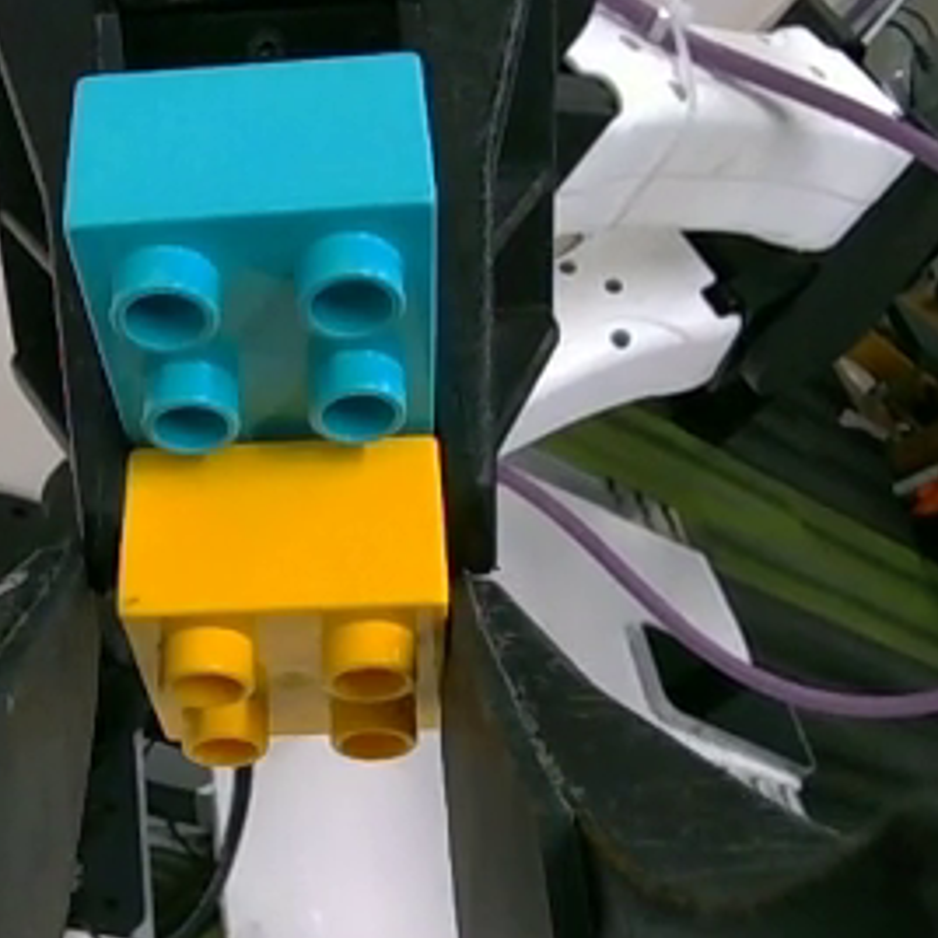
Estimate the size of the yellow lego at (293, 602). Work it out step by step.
Actual span ≈ 3.0 cm
Endpoints: (120, 607), (445, 598)
Apparent span = √((445 - 120)² + (607 - 598)²) = 325 px
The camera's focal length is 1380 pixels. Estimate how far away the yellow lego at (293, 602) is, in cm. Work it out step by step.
Depth = focal length × actual span / apparent span = 1380 × 3.0 / 325 = 12.7 cm
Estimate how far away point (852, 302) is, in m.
0.511
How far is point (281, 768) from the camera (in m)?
0.626
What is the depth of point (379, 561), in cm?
13.0
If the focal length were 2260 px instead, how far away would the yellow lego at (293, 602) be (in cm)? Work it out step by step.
Depth = focal length × actual span / apparent span = 2260 × 3.0 / 325 = 20.9 cm
